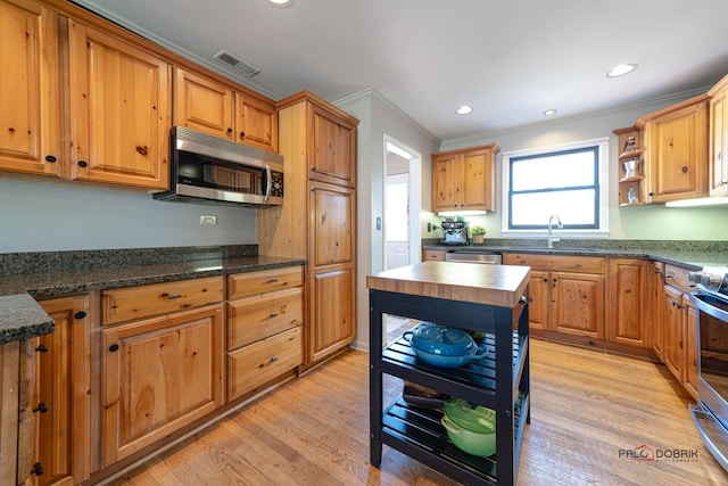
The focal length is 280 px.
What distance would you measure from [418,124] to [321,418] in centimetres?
335

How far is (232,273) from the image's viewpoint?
179cm

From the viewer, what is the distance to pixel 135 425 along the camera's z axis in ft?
4.58

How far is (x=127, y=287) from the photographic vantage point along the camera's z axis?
1.37 m

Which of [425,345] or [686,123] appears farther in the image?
[686,123]

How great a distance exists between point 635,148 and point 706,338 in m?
2.34

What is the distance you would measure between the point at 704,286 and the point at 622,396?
98cm

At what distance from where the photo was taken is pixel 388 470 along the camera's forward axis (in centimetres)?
140

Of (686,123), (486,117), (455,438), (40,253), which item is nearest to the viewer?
(455,438)

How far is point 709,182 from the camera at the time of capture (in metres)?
2.30

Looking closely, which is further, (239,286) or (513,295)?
(239,286)

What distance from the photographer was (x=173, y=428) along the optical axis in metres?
1.53

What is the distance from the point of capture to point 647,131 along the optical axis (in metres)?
2.72

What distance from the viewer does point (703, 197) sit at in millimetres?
2369

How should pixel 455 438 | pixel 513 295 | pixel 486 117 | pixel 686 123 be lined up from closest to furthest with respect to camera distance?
1. pixel 513 295
2. pixel 455 438
3. pixel 686 123
4. pixel 486 117

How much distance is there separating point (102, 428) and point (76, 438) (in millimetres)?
88

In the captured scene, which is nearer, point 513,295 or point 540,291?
point 513,295

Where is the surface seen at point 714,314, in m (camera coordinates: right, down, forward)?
(1.80, 0.37, 1.45)

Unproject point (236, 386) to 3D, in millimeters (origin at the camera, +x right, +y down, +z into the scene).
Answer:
(-820, 918, 1810)

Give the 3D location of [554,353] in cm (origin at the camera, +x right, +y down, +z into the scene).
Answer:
(186, 107, 275)

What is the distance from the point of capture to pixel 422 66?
236cm

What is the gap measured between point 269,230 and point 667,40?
3364 millimetres

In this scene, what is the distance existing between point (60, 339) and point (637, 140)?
478 cm
